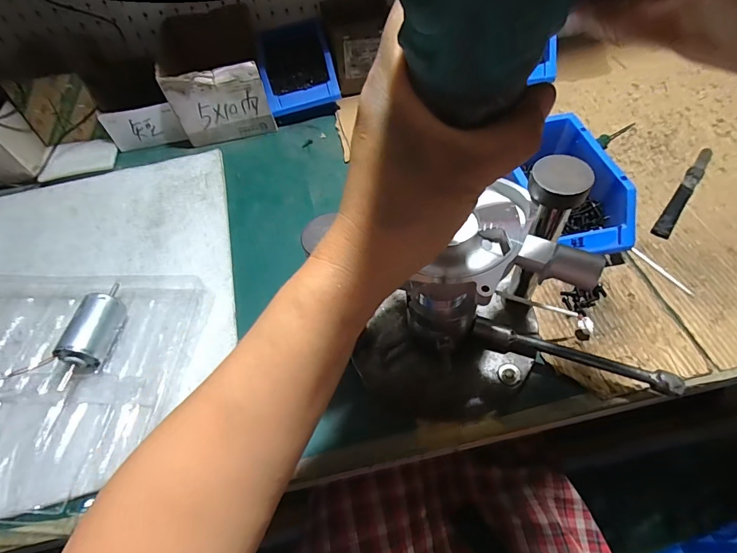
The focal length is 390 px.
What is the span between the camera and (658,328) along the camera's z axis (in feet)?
1.315

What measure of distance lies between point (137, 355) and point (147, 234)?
0.190 metres

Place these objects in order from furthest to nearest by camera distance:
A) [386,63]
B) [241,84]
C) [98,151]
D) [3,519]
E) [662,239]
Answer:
[98,151]
[241,84]
[662,239]
[3,519]
[386,63]

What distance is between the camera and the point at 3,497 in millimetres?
360

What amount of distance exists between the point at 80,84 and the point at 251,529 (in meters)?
0.682

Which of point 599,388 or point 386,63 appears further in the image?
point 599,388

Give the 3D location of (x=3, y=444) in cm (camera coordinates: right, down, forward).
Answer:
(-35.7, 16.5, 38.9)

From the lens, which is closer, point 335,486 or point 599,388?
point 599,388

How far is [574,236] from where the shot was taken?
0.424 m

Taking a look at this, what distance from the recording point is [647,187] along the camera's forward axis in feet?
1.675

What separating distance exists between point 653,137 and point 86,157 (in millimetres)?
857

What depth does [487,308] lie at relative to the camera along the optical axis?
0.411 m

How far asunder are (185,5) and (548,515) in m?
0.906

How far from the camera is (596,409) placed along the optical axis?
36.5 cm

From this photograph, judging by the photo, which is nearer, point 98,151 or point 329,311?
point 329,311

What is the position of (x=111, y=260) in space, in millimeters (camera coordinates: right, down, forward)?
(-334, -20, 519)

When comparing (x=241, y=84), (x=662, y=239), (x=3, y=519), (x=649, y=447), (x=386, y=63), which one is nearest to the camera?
(x=386, y=63)

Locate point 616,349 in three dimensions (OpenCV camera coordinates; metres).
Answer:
(0.251, 0.074, 0.392)

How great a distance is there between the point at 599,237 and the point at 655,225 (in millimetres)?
109

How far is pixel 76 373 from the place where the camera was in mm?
411

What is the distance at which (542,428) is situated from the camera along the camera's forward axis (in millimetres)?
364

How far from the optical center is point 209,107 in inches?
23.56

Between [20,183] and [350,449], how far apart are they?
66.3cm
